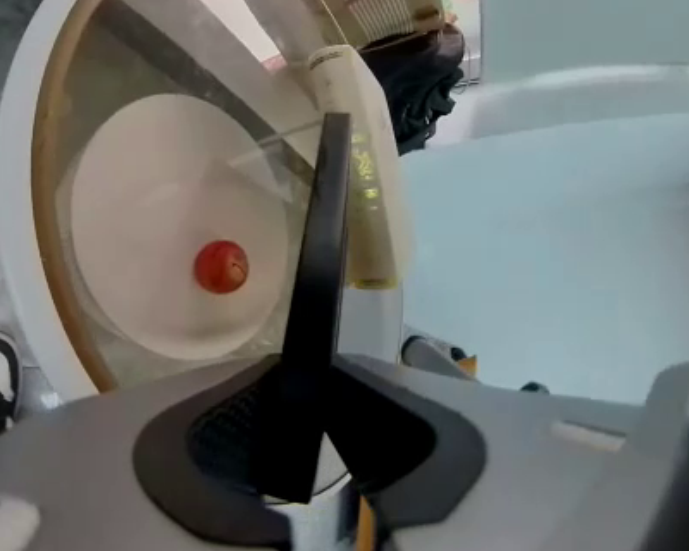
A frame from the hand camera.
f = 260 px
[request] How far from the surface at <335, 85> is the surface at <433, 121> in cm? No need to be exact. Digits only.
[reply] 61
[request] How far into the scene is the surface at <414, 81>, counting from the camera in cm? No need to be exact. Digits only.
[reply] 51
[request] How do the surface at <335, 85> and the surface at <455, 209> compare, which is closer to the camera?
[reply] surface at <335, 85>
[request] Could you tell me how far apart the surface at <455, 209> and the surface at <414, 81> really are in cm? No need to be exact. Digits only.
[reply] 101
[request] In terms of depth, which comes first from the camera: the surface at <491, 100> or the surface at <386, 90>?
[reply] surface at <386, 90>
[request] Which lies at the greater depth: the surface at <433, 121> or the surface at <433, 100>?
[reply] surface at <433, 121>
